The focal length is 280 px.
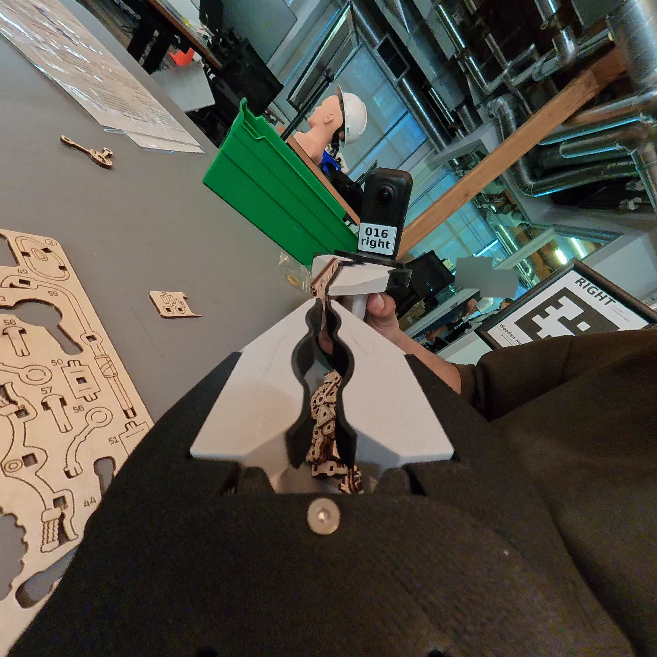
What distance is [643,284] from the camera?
7.763ft

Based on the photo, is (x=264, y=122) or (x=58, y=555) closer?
(x=58, y=555)

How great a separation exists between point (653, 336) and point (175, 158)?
1.944ft

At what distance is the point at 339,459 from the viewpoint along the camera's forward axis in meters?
0.19

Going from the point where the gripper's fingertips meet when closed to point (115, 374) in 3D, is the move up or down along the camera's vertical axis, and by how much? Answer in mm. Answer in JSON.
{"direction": "down", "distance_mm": 37}

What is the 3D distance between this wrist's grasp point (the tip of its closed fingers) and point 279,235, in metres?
0.33

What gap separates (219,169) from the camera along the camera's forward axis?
0.36m

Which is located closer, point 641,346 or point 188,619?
point 188,619

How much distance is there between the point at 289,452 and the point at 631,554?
0.26 meters

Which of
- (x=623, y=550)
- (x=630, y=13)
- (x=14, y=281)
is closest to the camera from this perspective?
(x=14, y=281)

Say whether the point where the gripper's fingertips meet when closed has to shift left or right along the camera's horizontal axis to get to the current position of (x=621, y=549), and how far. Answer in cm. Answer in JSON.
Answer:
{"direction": "right", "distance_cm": 19.7}

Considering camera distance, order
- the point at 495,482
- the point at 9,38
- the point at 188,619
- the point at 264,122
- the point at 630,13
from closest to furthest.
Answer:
the point at 188,619
the point at 495,482
the point at 9,38
the point at 264,122
the point at 630,13

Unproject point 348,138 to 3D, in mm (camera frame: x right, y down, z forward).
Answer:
(110, -1042, 1510)

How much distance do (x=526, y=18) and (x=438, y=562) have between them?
4.48m

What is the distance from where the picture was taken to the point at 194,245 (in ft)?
0.87

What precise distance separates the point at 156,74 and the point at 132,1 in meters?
0.66

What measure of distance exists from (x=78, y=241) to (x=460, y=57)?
192.47 inches

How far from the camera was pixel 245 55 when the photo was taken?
2.38 metres

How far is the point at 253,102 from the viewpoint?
266.1 cm

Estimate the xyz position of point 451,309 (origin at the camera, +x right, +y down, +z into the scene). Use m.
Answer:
(1.728, -0.271, 3.860)

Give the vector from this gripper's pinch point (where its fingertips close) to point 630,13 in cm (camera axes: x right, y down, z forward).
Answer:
(177.1, -183.7, 146.6)

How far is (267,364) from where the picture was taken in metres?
0.09

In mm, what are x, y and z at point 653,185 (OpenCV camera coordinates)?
(2297, -1009, 1946)

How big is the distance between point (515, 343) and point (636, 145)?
7.634ft

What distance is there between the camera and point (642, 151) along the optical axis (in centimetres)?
188.2

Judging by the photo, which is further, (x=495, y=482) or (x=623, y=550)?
(x=623, y=550)

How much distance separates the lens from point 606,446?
0.785ft
